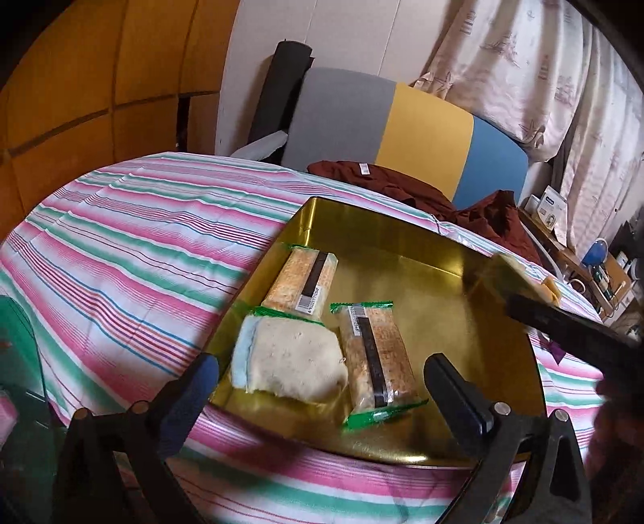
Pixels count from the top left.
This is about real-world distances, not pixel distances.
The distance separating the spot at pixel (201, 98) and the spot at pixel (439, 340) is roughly 1299 mm.
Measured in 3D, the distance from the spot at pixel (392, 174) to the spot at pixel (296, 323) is 911 mm.
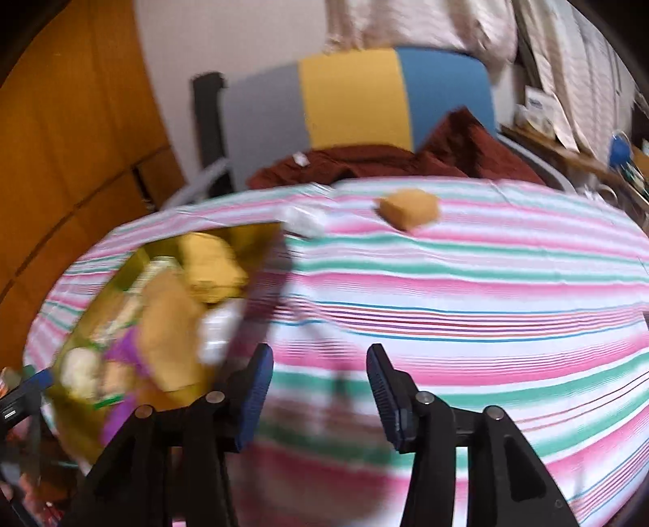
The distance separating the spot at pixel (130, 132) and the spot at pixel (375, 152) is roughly 1189 mm.
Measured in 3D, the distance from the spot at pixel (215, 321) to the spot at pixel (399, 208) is 235 mm.
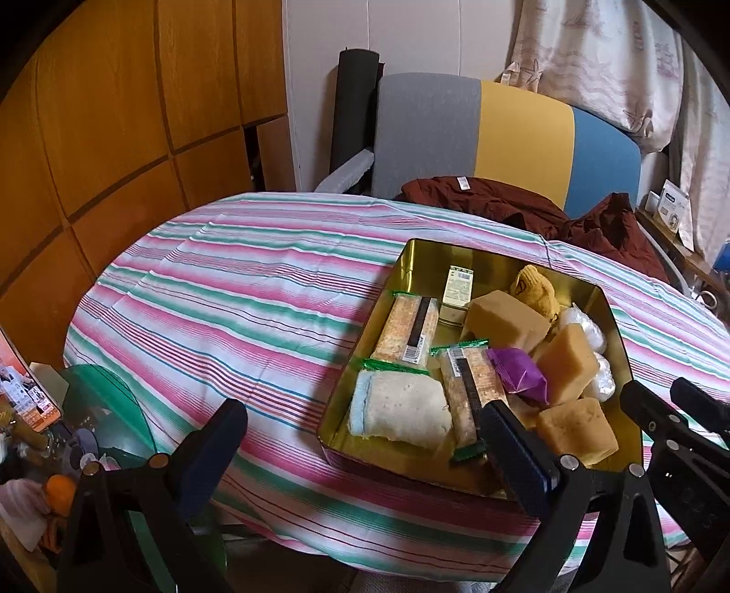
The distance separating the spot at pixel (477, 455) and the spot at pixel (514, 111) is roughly 1072 mm.
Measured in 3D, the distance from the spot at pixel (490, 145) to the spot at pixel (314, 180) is 931 mm.
